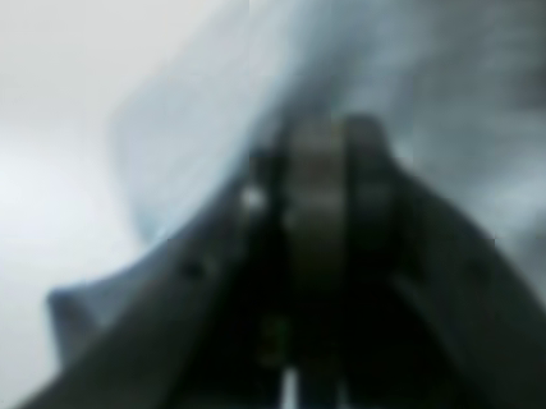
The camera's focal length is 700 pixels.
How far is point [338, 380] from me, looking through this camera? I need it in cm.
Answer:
About 9.9 centimetres
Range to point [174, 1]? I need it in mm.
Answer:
About 315 millimetres
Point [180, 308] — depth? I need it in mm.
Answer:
About 80 millimetres
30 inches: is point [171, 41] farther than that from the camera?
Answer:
No
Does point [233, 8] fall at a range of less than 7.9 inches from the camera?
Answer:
No
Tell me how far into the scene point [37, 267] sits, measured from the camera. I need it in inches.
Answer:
About 13.1 inches
